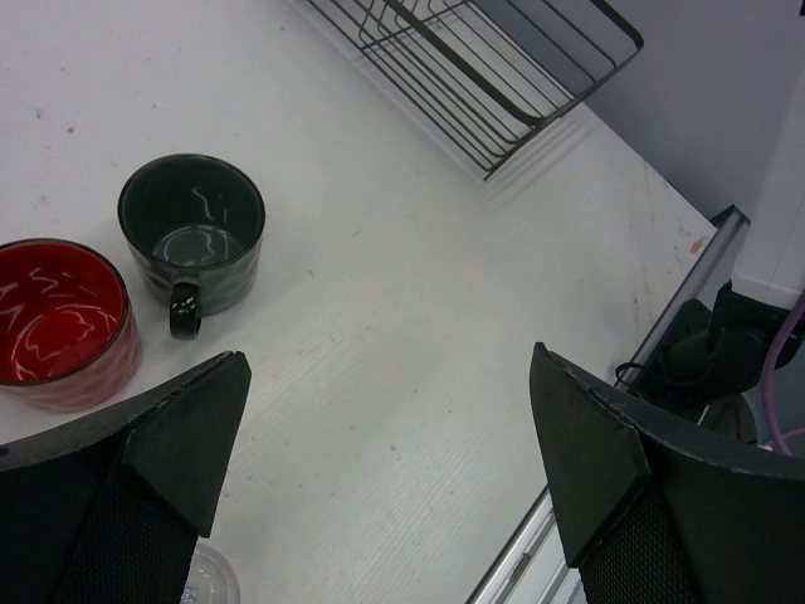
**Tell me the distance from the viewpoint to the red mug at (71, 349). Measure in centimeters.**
The red mug at (71, 349) sits 32.9 cm from the camera.

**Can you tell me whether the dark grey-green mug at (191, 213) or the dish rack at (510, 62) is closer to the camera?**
Of the dark grey-green mug at (191, 213) and the dish rack at (510, 62), nearest the camera position is the dark grey-green mug.

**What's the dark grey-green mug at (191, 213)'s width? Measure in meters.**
The width across the dark grey-green mug at (191, 213) works out to 0.089 m.

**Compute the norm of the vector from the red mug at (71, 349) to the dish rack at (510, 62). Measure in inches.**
Between the red mug at (71, 349) and the dish rack at (510, 62), the distance is 23.0 in.

